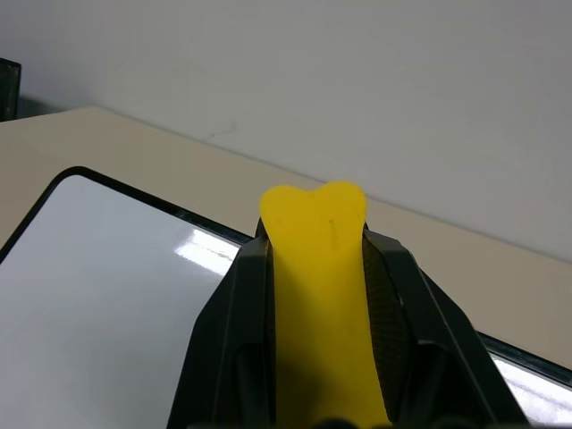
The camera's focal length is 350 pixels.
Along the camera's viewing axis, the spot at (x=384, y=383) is 74 mm out.
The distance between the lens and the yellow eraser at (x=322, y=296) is 88 mm.
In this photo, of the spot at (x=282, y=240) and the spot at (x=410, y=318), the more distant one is the spot at (x=282, y=240).
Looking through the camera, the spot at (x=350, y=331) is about 86 mm away.
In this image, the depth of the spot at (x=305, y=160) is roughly 372 mm.
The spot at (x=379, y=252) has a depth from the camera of 81 mm.
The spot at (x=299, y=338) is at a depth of 86 mm.
